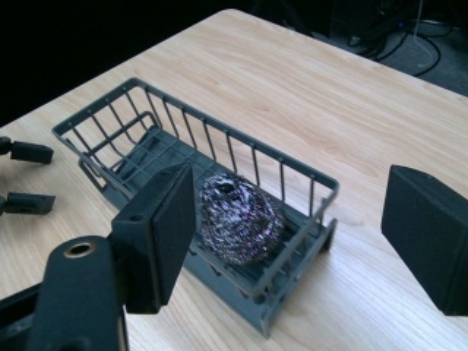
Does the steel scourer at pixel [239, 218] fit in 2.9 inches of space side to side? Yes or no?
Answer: Yes.
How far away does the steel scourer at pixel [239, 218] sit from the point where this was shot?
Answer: Depth: 0.204 metres.
